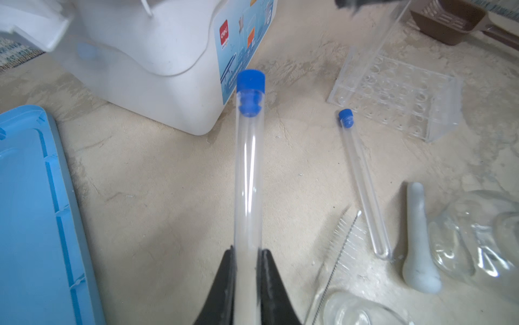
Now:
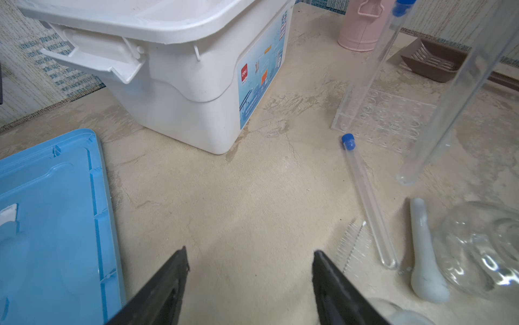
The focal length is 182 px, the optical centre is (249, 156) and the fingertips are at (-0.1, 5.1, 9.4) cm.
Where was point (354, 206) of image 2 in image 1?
[348, 192]
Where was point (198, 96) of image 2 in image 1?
[161, 67]
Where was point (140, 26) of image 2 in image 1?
out of view
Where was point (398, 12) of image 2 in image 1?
out of view
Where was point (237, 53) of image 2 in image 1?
[212, 5]
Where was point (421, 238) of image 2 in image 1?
[417, 227]
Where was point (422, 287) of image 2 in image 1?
[415, 279]
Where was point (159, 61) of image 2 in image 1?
[97, 15]
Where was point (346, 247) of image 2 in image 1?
[339, 238]
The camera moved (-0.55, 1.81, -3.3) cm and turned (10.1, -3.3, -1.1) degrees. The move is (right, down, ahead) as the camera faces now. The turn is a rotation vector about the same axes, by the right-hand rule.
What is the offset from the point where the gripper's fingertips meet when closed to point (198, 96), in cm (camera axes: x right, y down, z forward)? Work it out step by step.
Same point in image 1: (161, 67)
Lens distortion: small
Without the rotation = (161, 67) rotated by (-10.1, 3.3, 1.1) degrees = (180, 104)
Shift in x = 180 - 198 = -18 px
Pixels from centre = 180 - 249 = -69 px
Depth = (focal length * move right - pixels from centre * move ahead) / shift = (182 * (-0.55) - (-69) * (-3.3)) / (-18) = (-100.1 - 227.7) / (-18) = -327.8 / (-18) = 18.2 cm
Right of the camera ~ -5.1 cm
Down from the camera ~ -5.7 cm
Offset = (right, down, depth) - fingertips = (-5.1, -5.7, 18.2) - (-0.1, 5.1, 9.4) = (-5.0, -10.8, 8.8) cm
Between the fingers? no
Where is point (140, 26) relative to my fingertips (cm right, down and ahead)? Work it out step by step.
Same point in image 1: out of view, so can't triangulate
Estimated depth ~ 12.3 cm
Right of the camera ~ -7.4 cm
Down from the camera ~ -8.2 cm
Offset = (right, down, depth) - fingertips = (-7.4, -8.2, 12.3) - (-0.1, 5.1, 9.4) = (-7.3, -13.3, 2.9) cm
Between the fingers? no
